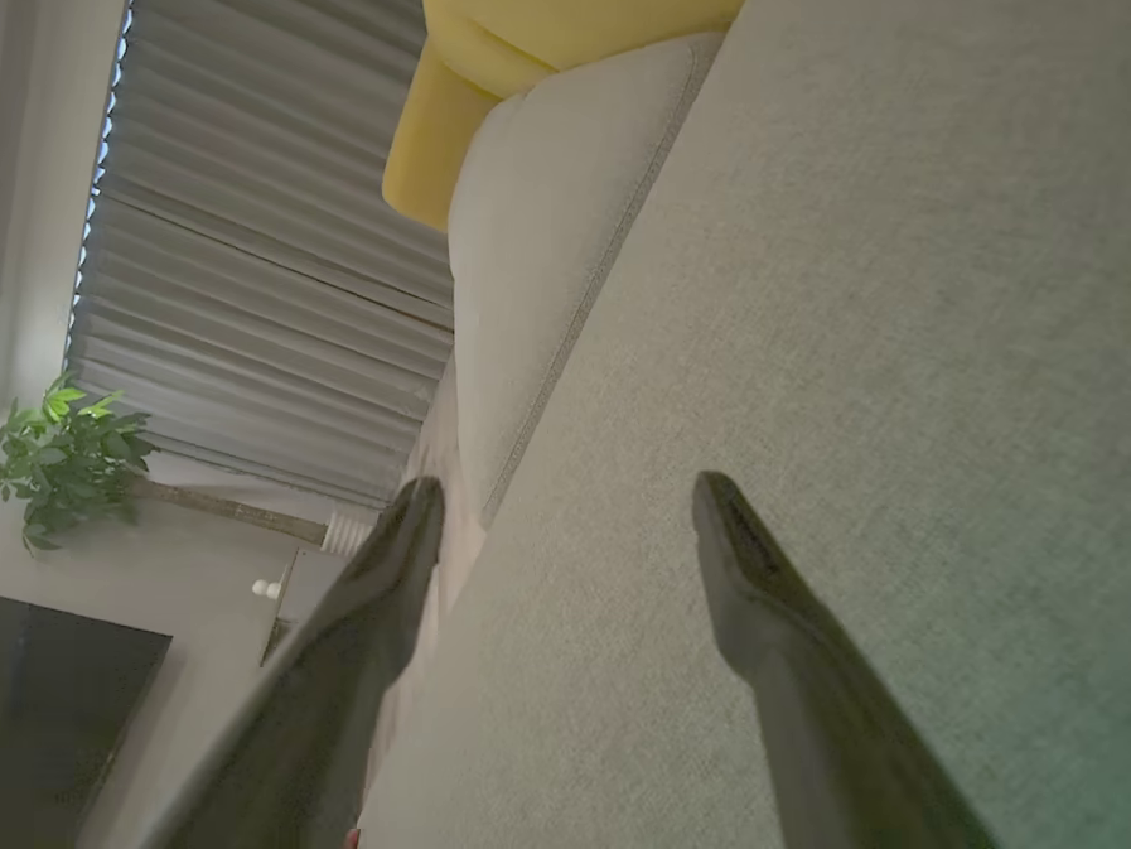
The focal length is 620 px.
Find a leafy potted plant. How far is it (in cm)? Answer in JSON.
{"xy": [73, 449], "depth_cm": 288.9}
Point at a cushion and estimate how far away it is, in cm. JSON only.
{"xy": [539, 260], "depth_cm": 66.3}
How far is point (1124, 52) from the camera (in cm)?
12.6
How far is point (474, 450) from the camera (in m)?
0.722
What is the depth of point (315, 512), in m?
3.966
